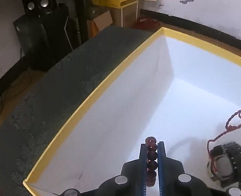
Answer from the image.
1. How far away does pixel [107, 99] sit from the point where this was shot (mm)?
200 mm or so.
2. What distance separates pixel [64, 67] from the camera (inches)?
The depth is 14.6 in.
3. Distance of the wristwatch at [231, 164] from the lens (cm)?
Somewhere near 15.2 cm.
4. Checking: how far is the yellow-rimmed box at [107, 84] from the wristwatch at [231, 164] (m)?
0.184 m
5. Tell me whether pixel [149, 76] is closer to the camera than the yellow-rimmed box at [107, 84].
No.
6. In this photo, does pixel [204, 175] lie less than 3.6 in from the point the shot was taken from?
No.
